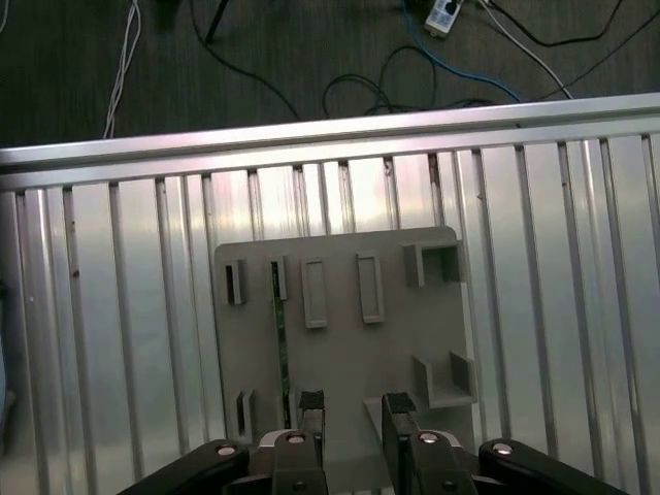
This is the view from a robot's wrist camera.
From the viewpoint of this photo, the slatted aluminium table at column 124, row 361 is 13.6 in away.
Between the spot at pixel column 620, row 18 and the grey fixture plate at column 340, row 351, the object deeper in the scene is the spot at pixel column 620, row 18.
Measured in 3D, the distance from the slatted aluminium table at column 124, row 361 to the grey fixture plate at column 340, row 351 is 7.3 in.
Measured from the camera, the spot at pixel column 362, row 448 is 13.5 in away.
